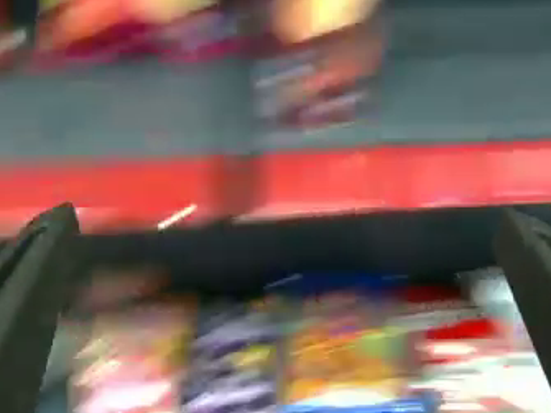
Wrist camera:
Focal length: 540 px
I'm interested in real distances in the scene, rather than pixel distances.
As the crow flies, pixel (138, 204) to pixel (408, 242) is 53 cm.
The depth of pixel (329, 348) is 67 cm.
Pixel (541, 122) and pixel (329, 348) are 42 cm apart.
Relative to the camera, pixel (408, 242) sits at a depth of 79 cm.
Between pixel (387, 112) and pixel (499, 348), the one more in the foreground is pixel (387, 112).
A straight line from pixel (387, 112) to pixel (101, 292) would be 56 cm long.
